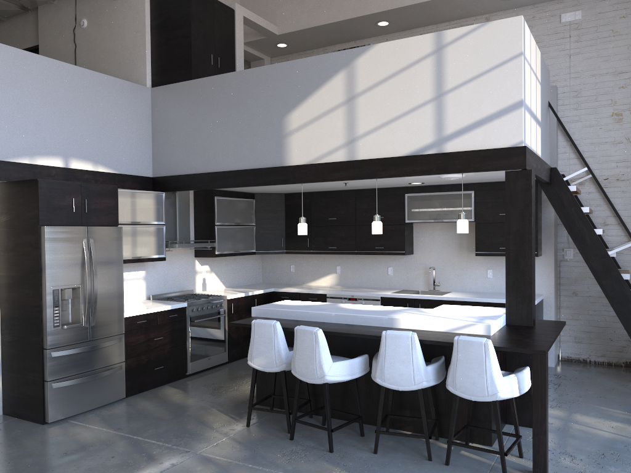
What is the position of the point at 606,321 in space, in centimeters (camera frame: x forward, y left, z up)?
(676, -360, -95)

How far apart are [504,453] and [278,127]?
12.5 feet

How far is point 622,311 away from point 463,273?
1.95 metres

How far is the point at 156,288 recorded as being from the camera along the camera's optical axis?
6856mm

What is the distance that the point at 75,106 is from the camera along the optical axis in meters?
5.83

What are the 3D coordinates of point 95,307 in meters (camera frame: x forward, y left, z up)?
(5.19, 2.09, -0.60)

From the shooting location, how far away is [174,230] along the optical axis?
678 cm

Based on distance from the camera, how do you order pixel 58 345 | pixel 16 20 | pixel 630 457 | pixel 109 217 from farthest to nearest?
pixel 16 20
pixel 109 217
pixel 58 345
pixel 630 457

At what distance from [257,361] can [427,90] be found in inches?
113

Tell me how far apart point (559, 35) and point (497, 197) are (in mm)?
2278

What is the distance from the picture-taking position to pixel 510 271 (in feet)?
15.4

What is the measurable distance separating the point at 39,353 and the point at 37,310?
0.39 meters

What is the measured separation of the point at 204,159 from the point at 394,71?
2.44 meters

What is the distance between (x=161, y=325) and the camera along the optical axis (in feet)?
19.7

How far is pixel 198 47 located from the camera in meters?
6.58

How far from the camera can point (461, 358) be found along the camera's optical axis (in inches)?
150

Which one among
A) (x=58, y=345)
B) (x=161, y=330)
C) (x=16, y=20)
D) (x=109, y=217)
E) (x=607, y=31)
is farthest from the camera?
(x=16, y=20)

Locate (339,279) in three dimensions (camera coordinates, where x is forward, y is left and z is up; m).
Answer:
(8.14, -0.35, -0.52)

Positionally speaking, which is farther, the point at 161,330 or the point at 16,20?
the point at 16,20

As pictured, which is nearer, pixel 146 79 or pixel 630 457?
pixel 630 457

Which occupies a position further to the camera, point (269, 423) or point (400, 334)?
point (269, 423)

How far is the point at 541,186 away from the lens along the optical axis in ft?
20.3

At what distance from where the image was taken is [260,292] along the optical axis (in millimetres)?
7635
